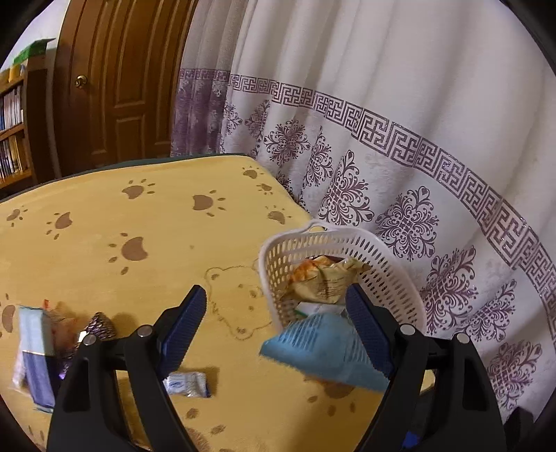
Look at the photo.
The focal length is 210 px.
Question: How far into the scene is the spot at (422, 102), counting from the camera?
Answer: 191mm

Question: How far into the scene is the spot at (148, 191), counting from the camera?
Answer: 323mm

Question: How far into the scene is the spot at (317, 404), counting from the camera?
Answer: 158mm

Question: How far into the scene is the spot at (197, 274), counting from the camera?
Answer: 241mm

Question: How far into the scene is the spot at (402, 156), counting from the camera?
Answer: 238mm

